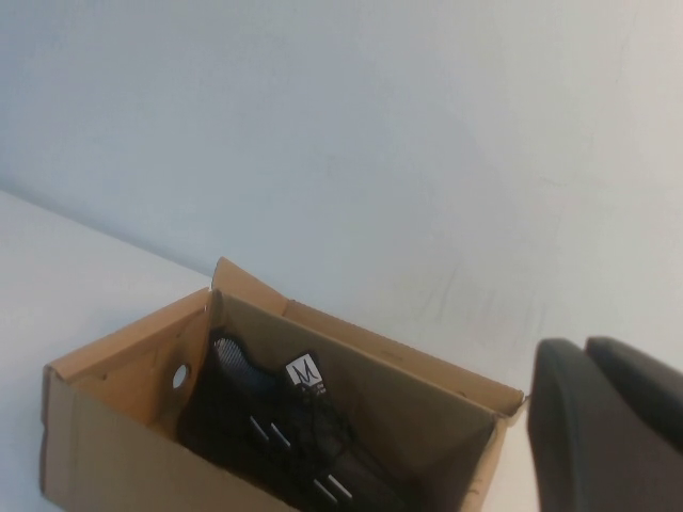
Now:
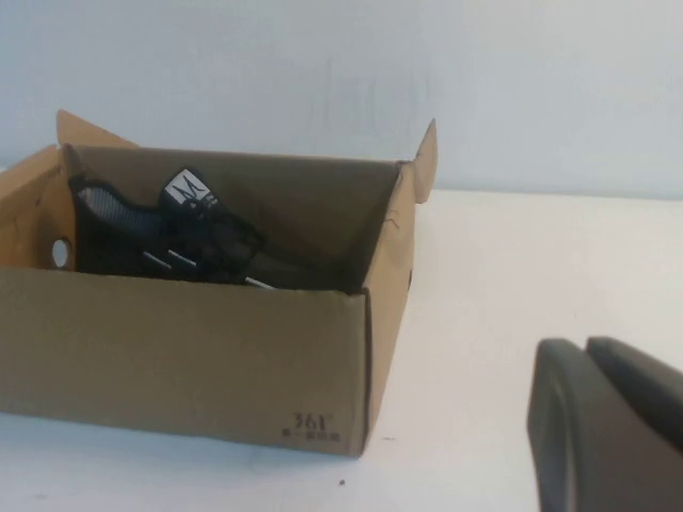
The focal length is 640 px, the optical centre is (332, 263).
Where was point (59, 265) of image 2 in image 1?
[175, 386]
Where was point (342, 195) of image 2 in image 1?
[436, 420]
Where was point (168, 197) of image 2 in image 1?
[286, 374]
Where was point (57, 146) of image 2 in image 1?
[208, 289]
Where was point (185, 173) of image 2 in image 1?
[306, 357]
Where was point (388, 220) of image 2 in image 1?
[472, 491]
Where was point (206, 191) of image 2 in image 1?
[319, 379]
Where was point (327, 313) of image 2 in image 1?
out of view
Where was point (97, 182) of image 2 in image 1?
[232, 336]
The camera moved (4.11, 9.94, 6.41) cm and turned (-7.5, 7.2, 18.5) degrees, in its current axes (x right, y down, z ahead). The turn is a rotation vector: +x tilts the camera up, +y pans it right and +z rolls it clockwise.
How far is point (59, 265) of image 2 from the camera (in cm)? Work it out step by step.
Match in image 1: (175, 386)
Lens distortion: small
Without the rotation = (175, 386) rotated by (7.5, -7.2, -18.5) degrees = (128, 362)
Shift in y = 362 - 265 = 97 px
Pixels from centre = 362 - 263 = 99 px
Depth = (focal length · move down - pixels from centre · move ahead) / shift = (640 · 9.94 - 99 · 6.41) / 97 = (6361.6 - 634.59) / 97 = 5727.01 / 97 = 59.0 cm
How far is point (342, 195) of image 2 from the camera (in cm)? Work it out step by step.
Match in image 1: (436, 420)
Lens distortion: small
Without the rotation = (436, 420) rotated by (7.5, -7.2, -18.5) degrees = (384, 306)
Shift in y = 306 - 195 = 111 px
Pixels from centre = 306 - 263 = 43 px
Depth = (focal length · move down - pixels from centre · move ahead) / shift = (640 · 9.94 - 43 · 6.41) / 111 = (6361.6 - 275.63) / 111 = 6085.97 / 111 = 54.8 cm
